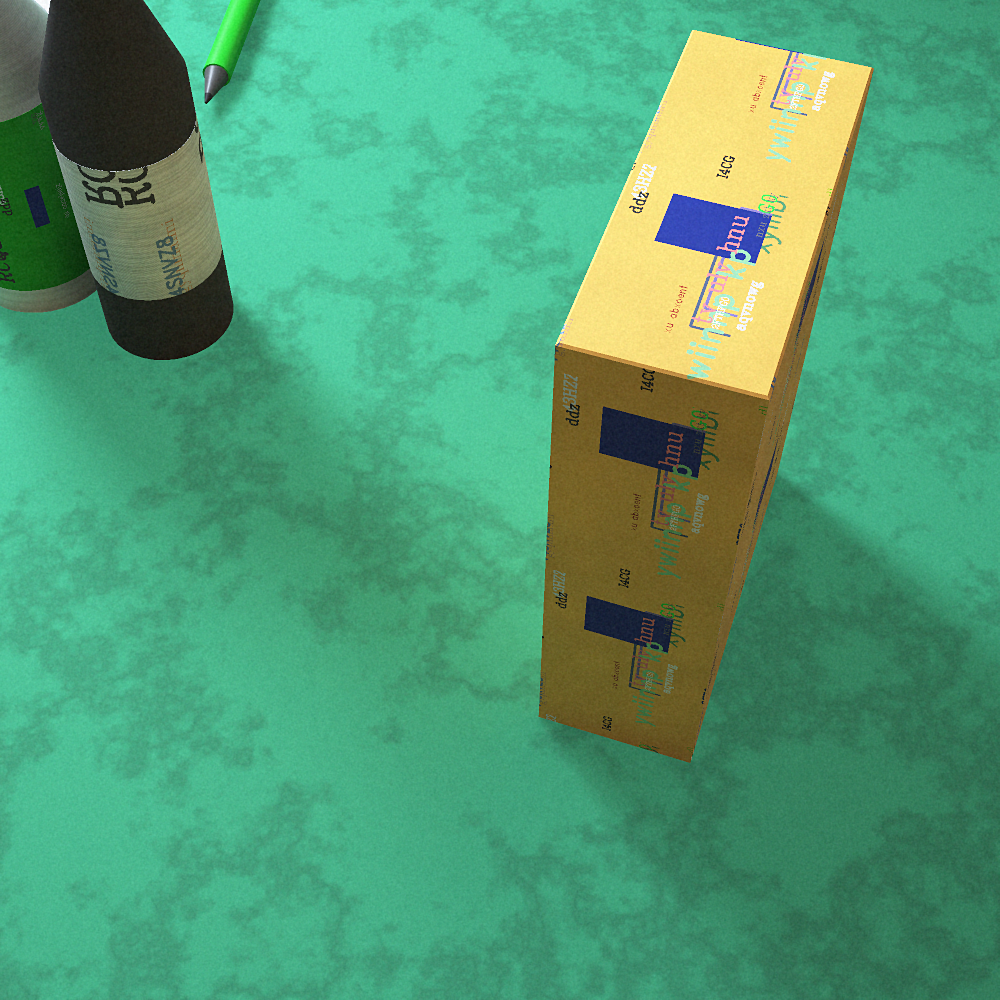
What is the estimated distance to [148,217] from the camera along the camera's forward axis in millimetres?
652

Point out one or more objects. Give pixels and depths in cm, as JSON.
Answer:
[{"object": "box", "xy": [687, 383], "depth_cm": 43.0}]

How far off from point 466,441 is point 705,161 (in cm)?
24.0

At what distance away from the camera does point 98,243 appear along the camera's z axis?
2.194 ft

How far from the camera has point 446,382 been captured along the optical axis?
0.715m

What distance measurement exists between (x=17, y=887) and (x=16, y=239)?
0.295 meters

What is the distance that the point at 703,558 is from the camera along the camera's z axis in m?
0.492

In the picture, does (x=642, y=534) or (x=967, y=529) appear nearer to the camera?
(x=642, y=534)

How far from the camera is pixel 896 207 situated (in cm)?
78.4

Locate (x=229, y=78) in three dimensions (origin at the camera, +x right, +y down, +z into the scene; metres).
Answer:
(-0.146, -0.227, 0.834)

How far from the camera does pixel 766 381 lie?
0.427 meters

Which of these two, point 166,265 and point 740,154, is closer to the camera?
point 740,154

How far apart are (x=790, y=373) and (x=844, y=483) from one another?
0.567 feet

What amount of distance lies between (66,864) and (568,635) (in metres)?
0.205

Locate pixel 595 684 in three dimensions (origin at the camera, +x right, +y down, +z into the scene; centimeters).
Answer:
(3.5, 6.9, 57.6)

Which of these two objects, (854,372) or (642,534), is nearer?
(642,534)

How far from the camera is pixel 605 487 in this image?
1.574ft

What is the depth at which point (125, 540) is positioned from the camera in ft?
2.170
